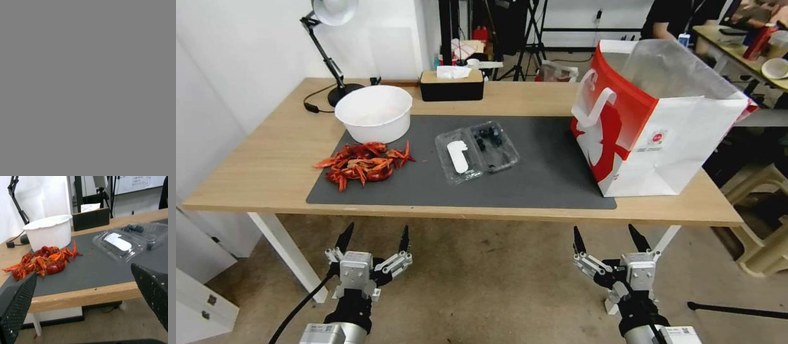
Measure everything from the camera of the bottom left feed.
### Estimate the distance from the camera to the lid near column 119, row 244. I need it in centimetres.
39.2 centimeters

### What's the distance to the point at column 149, row 265 from the camera position? I need it in centimetres.
31.4 centimeters

### The point at column 56, row 334 vs the point at column 92, row 242: is the first one farther from the camera?
yep

### How far does the camera sit from the point at column 120, row 275? I need it in centimetres.
29.6 centimeters

